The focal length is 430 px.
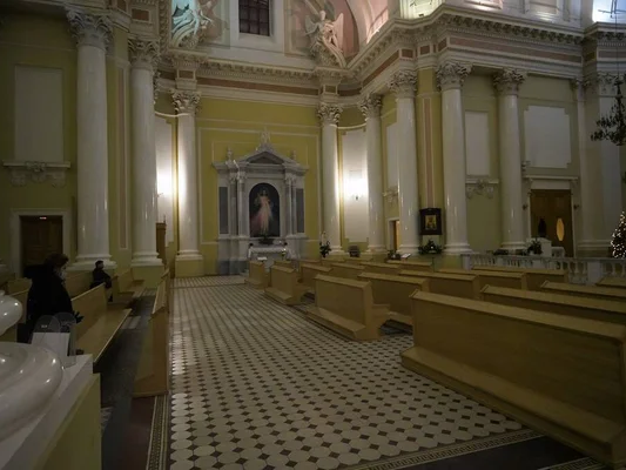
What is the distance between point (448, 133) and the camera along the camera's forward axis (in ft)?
44.2

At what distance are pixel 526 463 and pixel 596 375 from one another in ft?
2.25

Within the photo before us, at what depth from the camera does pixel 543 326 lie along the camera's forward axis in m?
2.87

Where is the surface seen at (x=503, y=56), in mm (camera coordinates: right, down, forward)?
(6199, -5799, 13935)

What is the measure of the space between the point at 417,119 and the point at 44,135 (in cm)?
1065

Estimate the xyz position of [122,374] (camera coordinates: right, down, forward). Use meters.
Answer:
(-1.88, 1.37, 4.19)

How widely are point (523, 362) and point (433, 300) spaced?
1090mm

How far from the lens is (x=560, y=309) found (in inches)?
147

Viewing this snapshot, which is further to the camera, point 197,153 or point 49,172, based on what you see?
point 197,153

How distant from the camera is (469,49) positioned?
13481mm

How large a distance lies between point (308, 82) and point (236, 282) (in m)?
9.35

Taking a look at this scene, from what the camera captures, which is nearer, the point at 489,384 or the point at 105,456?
the point at 105,456

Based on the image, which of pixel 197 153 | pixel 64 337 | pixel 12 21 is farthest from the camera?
pixel 197 153

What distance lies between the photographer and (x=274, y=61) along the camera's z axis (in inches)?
690

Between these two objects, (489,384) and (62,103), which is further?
(62,103)

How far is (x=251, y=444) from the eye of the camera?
2.70 metres

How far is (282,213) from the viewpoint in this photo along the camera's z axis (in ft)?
57.8

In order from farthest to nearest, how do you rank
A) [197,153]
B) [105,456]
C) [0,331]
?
[197,153] → [105,456] → [0,331]

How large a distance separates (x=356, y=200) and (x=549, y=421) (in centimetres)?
1585

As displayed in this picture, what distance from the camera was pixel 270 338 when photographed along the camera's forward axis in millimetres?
5691

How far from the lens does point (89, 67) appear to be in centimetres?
918

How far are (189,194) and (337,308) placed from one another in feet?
36.4

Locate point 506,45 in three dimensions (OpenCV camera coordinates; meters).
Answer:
(6.35, -6.22, 14.01)
